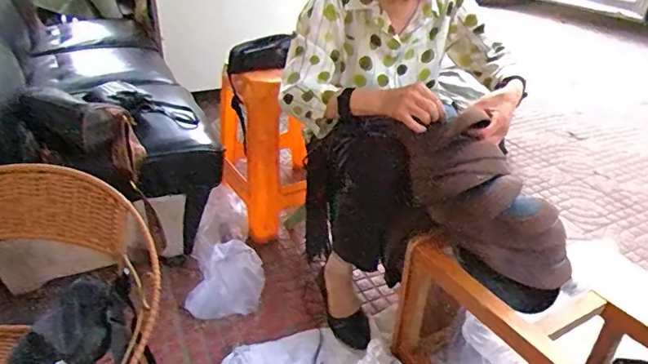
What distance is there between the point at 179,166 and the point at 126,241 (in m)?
0.360

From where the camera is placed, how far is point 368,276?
130.9 cm

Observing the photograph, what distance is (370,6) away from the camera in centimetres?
100.5

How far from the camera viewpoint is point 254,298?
1211mm

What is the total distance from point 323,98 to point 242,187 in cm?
62.7

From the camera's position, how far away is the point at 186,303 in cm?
119.2

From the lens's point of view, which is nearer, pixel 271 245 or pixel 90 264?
pixel 90 264

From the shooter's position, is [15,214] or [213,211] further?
[213,211]

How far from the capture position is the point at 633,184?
1.721m

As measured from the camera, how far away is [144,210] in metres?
1.164

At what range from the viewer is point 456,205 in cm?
81.3

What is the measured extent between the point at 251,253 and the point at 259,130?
37.8 centimetres

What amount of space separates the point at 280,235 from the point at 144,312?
77.5 cm

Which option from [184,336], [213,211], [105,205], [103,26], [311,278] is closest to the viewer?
[105,205]

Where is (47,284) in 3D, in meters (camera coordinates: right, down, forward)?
(-0.663, 0.246, 1.171)

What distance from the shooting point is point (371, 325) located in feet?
3.803

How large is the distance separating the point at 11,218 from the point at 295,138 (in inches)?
43.53

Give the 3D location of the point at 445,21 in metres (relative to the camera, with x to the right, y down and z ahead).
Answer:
(0.266, -0.351, 1.069)

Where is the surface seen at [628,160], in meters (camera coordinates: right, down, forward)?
(1.170, -0.083, 1.872)

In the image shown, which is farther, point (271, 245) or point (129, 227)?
point (271, 245)

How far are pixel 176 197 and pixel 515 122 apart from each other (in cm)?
154.4

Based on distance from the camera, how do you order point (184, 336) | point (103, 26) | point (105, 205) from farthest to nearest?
point (103, 26) → point (184, 336) → point (105, 205)

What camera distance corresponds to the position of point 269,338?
42.55 inches
